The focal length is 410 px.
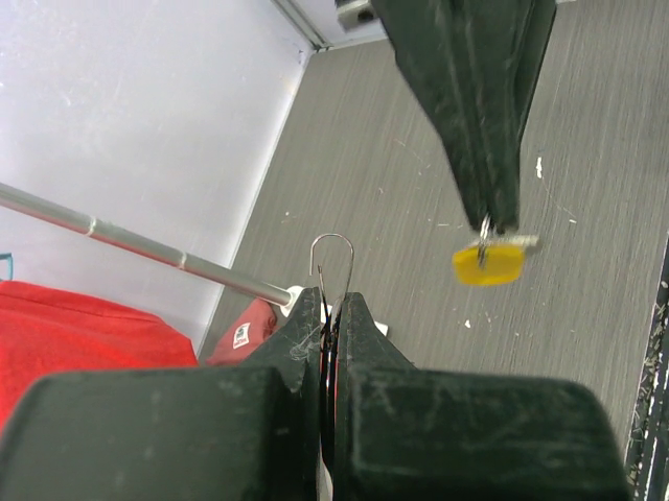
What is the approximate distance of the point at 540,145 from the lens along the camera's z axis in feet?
1.85

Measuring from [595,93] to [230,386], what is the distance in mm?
666

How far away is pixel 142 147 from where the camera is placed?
717 mm

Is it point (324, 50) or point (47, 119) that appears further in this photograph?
point (324, 50)

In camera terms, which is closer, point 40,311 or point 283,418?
point 283,418

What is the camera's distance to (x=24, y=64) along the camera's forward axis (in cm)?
57.5

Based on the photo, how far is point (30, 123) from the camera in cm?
59.1

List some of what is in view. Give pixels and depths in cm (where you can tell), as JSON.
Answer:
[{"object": "keyring", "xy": [332, 254]}, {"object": "yellow-headed key", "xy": [487, 263], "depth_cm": 12.5}]

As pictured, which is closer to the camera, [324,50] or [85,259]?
[85,259]

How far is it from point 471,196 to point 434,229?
1.702 feet

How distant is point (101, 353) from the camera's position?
500 millimetres

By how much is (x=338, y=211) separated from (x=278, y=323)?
0.23 meters

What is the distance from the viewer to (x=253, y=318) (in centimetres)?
73.1

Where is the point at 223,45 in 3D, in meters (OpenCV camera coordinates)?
(-0.220, -0.409, 0.803)

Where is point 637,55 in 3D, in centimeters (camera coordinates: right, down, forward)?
(39.7, -25.8, 53.1)

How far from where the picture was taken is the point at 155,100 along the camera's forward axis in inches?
28.36

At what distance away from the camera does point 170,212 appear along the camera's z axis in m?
0.77

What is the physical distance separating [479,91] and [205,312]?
83.4 centimetres
